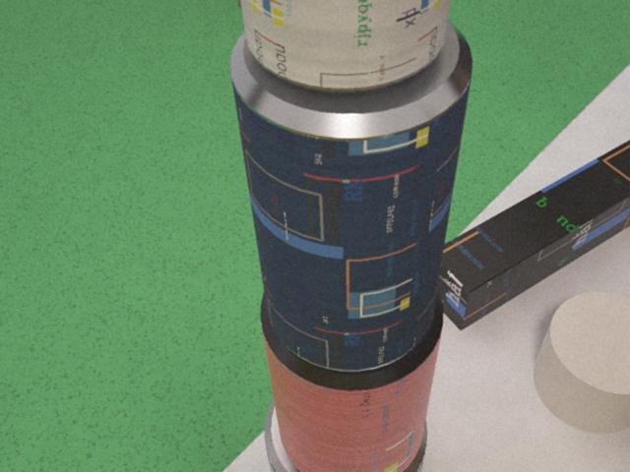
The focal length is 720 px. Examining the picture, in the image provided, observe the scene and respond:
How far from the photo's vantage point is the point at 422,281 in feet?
0.773

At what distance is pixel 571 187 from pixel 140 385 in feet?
3.125

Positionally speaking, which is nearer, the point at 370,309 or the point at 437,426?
the point at 370,309

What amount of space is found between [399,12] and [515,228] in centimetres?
30.6

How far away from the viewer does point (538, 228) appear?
443mm

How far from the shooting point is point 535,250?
432 millimetres

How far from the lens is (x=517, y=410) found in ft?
1.345

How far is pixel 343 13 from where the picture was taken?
157 mm

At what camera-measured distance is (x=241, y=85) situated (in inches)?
7.38

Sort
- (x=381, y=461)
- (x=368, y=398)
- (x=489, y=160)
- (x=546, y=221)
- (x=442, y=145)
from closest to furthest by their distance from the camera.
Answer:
(x=442, y=145)
(x=368, y=398)
(x=381, y=461)
(x=546, y=221)
(x=489, y=160)

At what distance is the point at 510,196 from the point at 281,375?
29.2 centimetres

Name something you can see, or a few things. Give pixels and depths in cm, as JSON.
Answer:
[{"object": "can", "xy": [351, 204], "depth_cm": 19.3}]

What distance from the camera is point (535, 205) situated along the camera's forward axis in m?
0.456

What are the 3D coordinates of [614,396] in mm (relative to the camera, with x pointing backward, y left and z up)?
(-367, -154, -82)

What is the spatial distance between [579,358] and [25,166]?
1478mm

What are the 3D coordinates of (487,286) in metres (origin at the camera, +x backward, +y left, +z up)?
(-0.423, -0.102, -0.030)

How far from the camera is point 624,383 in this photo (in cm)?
36.7

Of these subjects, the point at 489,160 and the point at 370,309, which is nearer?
the point at 370,309
